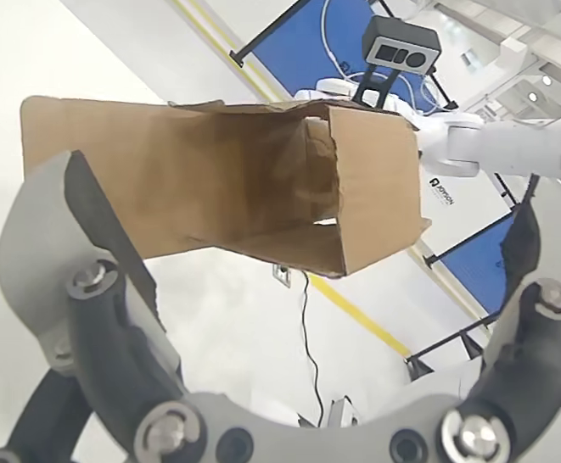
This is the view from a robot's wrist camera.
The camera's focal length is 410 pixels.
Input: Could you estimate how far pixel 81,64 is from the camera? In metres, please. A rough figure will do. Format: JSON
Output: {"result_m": 0.6}
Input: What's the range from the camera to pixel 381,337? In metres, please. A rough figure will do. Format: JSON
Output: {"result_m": 2.4}
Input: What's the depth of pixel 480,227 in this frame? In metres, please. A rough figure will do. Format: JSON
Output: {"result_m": 3.8}
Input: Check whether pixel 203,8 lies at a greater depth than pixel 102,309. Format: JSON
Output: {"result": true}
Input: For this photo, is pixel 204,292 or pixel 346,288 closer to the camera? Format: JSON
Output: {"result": "pixel 204,292"}
